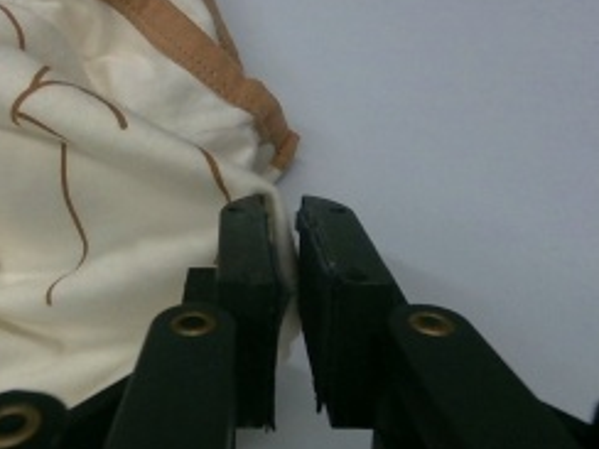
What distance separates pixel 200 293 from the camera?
0.082m

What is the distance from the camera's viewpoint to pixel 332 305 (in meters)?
0.077

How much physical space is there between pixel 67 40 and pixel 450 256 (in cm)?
12.5

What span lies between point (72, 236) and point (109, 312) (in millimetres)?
20

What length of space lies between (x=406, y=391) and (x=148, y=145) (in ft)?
0.234

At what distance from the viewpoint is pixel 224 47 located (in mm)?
151

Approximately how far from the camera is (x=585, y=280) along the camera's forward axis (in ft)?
0.528

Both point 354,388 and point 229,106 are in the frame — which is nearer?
point 354,388

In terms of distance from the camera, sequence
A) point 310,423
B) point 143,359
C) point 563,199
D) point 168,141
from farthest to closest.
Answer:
point 563,199 → point 310,423 → point 168,141 → point 143,359

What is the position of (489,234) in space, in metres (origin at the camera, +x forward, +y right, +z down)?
(0.166, 0.056, 0.003)

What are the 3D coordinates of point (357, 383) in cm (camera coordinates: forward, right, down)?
(7.9, 0.8, 2.3)

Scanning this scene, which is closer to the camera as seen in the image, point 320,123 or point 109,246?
point 109,246

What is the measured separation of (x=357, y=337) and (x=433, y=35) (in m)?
0.156

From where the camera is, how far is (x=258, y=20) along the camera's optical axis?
201 millimetres

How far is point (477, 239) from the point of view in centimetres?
16.5

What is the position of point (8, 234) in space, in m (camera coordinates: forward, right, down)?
(0.121, -0.070, 0.002)

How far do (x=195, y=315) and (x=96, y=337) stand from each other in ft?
0.197

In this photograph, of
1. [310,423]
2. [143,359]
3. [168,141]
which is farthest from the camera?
[310,423]

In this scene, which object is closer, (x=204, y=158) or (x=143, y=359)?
(x=143, y=359)

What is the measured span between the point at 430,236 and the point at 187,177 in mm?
82

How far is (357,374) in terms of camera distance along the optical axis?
0.079m

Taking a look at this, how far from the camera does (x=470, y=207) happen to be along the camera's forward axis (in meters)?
0.169

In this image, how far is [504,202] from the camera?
0.171 m
